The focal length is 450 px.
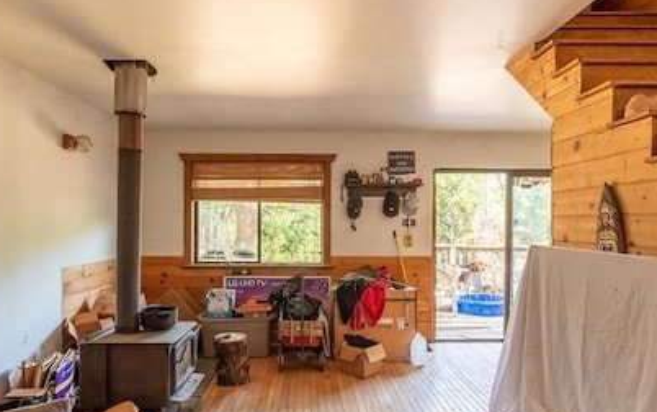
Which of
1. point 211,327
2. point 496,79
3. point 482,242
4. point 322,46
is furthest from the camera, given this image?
point 482,242

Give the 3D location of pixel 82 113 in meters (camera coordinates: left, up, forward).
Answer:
(2.35, 0.88, 4.12)

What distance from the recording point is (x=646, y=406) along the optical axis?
145 cm

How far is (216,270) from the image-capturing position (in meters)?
5.47

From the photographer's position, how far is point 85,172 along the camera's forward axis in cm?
424

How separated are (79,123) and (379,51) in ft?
9.55

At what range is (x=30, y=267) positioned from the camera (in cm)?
331

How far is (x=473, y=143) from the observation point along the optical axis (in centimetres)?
587

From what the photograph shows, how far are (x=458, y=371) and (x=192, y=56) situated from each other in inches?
152

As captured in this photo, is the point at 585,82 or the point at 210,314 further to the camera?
the point at 210,314

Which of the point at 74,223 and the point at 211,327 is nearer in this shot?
the point at 74,223

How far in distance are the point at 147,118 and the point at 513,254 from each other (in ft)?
15.4

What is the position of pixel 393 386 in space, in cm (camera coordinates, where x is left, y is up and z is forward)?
(-57, -165, 413)

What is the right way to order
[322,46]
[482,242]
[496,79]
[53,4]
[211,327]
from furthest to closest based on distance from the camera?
[482,242], [211,327], [496,79], [322,46], [53,4]

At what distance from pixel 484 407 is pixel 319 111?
303 centimetres

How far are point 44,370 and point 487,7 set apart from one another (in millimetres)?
3682

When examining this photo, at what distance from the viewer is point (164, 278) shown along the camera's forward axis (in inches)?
214

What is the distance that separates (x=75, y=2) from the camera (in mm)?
2117

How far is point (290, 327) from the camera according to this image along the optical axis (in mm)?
4529

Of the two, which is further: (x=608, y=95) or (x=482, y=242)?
(x=482, y=242)

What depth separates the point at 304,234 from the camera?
5.69 metres

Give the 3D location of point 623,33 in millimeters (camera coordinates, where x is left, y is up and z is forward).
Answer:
(-1646, 968, 2711)

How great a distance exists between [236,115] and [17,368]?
298cm
